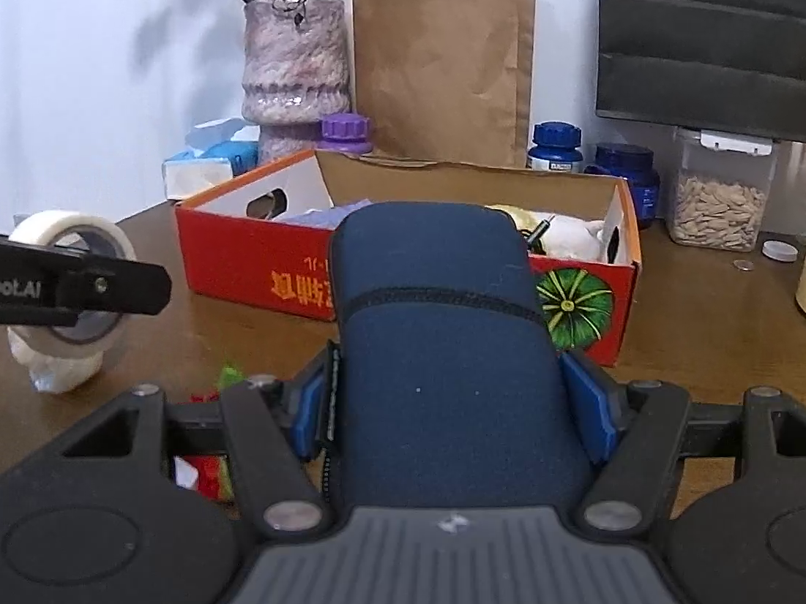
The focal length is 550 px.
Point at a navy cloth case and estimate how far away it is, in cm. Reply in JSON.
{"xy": [455, 411], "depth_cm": 10.8}
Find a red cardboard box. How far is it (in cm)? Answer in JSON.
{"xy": [240, 256], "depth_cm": 36.3}
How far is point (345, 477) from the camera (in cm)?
9.9
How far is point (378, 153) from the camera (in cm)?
63.9
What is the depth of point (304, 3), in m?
0.550
